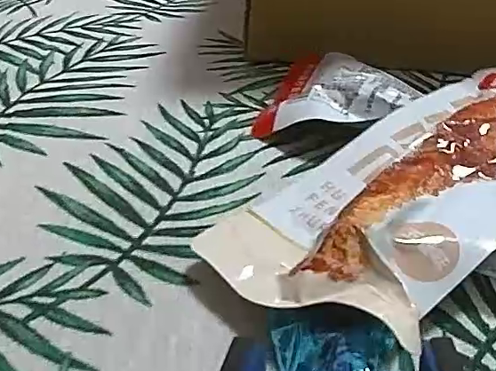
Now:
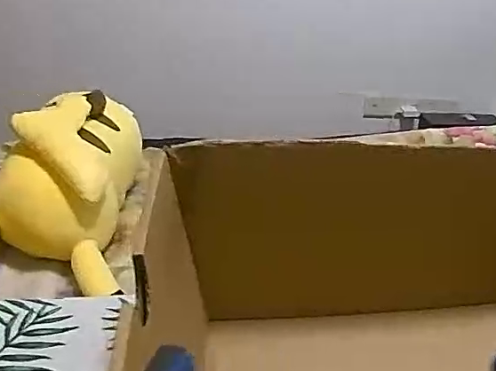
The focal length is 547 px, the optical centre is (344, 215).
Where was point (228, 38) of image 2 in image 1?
out of view
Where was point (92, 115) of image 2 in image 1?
out of view
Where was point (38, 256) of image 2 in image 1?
hidden
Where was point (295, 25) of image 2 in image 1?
out of view
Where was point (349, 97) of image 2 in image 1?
out of view
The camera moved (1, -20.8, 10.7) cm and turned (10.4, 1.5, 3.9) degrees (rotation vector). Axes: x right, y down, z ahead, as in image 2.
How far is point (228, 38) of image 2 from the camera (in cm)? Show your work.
In image 1: out of view, so can't triangulate
Depth ≈ 183.5 cm
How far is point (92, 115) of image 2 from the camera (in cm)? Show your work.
In image 1: out of view, so can't triangulate
Depth ≈ 89.7 cm
